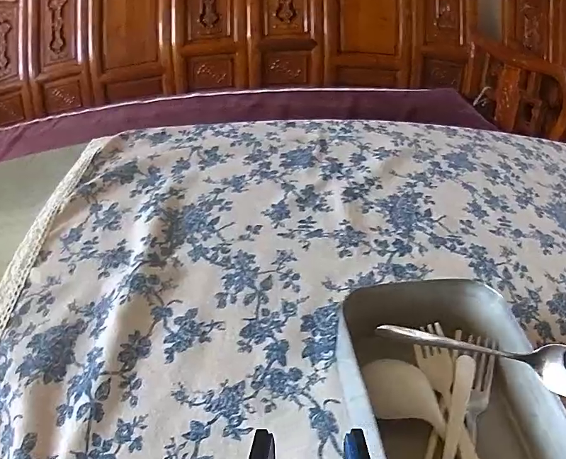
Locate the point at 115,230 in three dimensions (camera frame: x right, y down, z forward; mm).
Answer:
(-183, -6, 456)

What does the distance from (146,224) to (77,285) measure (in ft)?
0.33

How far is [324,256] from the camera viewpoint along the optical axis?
0.41 metres

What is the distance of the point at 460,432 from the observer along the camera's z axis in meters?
0.24

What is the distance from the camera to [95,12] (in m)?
1.17

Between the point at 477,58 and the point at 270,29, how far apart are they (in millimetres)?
626

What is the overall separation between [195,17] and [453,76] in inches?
31.89

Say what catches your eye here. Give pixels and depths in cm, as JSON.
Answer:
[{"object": "tray", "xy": [347, 349], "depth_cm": 24.5}]

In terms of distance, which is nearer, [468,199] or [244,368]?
[244,368]

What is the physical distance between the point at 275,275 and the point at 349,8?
1117 mm

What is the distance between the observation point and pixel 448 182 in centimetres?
54.2

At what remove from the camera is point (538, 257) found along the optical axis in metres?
0.41

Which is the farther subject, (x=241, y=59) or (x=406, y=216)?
(x=241, y=59)

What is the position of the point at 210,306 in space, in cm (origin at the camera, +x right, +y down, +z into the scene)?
(-6.0, 6.3, 35.4)

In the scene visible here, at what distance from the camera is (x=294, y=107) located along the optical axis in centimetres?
110.3

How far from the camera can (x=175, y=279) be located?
0.39 metres

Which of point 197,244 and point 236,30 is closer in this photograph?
point 197,244

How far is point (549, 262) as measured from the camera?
0.41m
